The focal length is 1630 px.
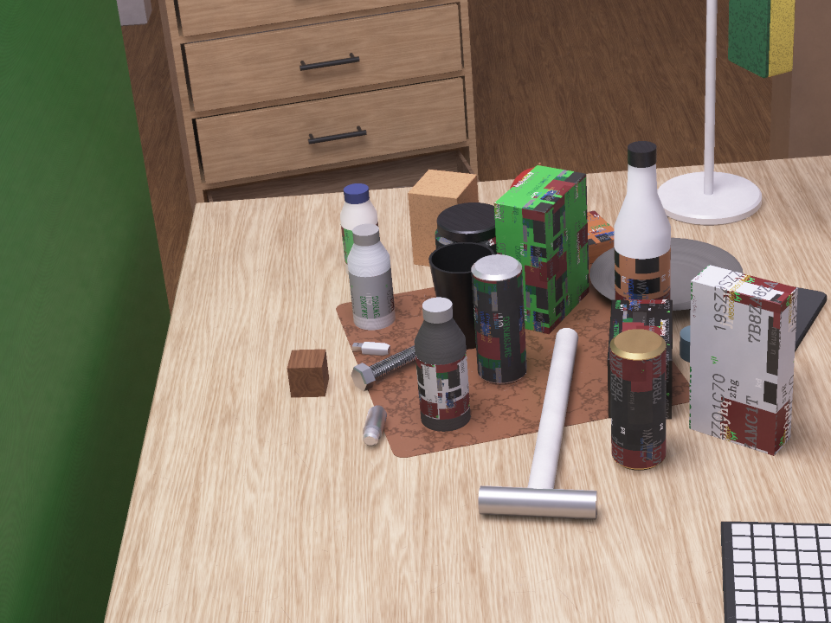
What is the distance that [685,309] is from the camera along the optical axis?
1818mm

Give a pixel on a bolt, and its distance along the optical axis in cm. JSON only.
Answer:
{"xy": [381, 368], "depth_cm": 176.0}

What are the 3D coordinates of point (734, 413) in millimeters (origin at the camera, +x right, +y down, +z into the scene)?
(313, 100, 1603)

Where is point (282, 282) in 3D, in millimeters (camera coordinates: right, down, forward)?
(-161, -35, 1981)

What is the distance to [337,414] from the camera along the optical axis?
67.71 inches

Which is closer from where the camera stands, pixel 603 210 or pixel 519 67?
pixel 603 210

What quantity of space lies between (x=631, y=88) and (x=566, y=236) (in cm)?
229.4

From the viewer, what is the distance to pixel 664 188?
2096mm

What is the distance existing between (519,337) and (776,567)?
0.407 meters

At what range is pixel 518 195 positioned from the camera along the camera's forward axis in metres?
1.789

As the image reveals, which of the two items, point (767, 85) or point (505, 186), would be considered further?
point (767, 85)

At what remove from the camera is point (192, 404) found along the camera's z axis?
5.764 ft

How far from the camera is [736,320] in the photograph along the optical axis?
1.551 meters

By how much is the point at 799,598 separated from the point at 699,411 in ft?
0.931

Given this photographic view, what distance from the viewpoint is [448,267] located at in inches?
71.65

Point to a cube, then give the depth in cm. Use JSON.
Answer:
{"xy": [308, 373], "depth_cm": 173.7}

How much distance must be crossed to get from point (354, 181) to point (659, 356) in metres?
1.977

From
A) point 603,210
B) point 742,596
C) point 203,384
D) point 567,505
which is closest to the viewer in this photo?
point 742,596

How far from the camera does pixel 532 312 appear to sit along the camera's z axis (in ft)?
5.985
